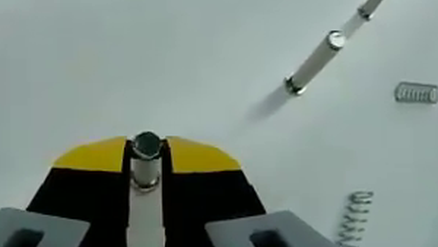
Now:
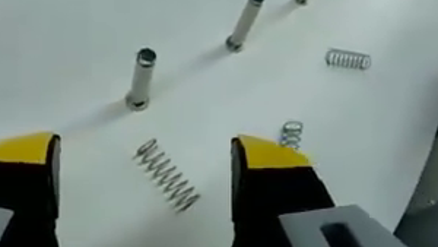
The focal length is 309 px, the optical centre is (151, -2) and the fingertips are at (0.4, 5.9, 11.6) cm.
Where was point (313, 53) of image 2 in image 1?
[381, 86]
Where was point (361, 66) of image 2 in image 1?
[429, 100]
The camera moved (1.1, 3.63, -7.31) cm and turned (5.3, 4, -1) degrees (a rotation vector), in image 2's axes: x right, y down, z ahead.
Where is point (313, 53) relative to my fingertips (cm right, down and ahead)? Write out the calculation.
Match in image 1: (381, 86)
Lens distortion: too large to triangulate
Estimated depth ≈ 26.5 cm
Right of the camera ≈ 15.6 cm
Down from the camera ≈ 5.3 cm
From the fingertips = (right, down, depth) - fingertips = (15.6, 5.3, 26.5) - (0.4, 5.9, 11.6) = (15.2, -0.6, 14.9) cm
Between the fingers? no
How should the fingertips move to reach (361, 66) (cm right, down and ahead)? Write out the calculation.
Match in image 1: (429, 100)
Lens distortion: too large to triangulate
Estimated depth ≈ 25.5 cm
Right of the camera ≈ 21.3 cm
Down from the camera ≈ 6.9 cm
From the fingertips = (right, down, depth) - fingertips = (21.3, 6.9, 25.5) - (0.4, 5.9, 11.6) = (20.9, 1.0, 13.9) cm
Between the fingers? no
